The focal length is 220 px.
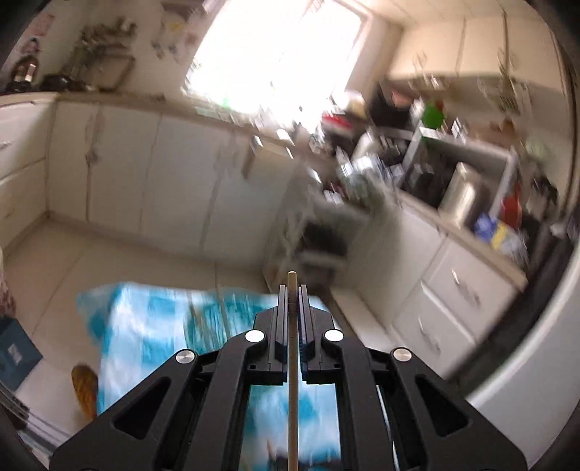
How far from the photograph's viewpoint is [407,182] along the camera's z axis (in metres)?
1.11

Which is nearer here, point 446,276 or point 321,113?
point 446,276

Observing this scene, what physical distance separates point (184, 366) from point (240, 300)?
0.43 m

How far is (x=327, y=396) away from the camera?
0.32m

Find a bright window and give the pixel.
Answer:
(275, 54)

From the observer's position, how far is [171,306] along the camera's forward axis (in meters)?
0.37

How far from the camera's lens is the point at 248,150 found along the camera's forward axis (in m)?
1.01

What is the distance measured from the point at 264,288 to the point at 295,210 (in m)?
0.49

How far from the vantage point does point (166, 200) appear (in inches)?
40.14

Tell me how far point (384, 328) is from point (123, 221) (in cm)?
142.6

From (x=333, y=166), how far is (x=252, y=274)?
0.80 meters

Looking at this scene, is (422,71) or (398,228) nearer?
(398,228)

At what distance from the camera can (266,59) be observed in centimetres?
129.1

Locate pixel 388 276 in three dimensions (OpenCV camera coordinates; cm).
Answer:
(45.2, 18.9, 93.5)

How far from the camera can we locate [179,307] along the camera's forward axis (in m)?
0.38

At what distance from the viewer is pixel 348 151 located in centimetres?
138.9

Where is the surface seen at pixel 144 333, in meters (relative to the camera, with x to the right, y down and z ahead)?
(-0.240, 0.164, 0.289)

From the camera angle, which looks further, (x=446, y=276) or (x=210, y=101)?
(x=210, y=101)
